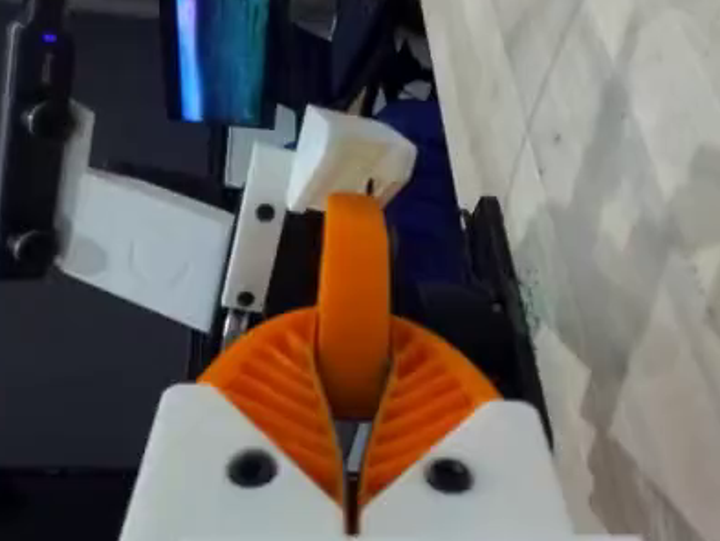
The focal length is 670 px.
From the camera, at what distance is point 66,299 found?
2239 millimetres

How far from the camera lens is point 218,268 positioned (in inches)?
12.32

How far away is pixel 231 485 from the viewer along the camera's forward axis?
130 millimetres

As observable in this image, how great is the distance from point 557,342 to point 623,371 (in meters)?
0.069

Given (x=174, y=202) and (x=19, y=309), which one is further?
(x=19, y=309)

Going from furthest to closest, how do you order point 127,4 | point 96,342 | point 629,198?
1. point 127,4
2. point 96,342
3. point 629,198

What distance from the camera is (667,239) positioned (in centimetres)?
31.7

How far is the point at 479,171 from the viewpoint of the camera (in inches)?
22.17

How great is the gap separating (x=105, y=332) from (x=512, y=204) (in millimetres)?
2000

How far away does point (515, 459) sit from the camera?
0.140 metres

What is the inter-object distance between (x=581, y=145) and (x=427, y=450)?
0.304m

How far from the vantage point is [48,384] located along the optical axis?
211.5cm

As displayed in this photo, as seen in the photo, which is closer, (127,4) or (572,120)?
(572,120)

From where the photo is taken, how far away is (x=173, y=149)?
2583 millimetres

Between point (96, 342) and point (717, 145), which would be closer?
point (717, 145)

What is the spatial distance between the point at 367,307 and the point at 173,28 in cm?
174.4

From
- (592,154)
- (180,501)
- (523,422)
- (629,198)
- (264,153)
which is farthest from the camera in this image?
(592,154)

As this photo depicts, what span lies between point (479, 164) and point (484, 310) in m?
0.157

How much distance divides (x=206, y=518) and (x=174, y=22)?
178.4cm

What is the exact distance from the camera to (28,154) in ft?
1.033

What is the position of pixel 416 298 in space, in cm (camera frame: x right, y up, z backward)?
(3.7, -1.8, -44.2)

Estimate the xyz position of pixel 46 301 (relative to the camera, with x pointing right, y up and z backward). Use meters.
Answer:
(-1.060, -0.105, -2.225)

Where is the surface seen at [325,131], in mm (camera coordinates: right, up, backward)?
(-12, 49, -236)
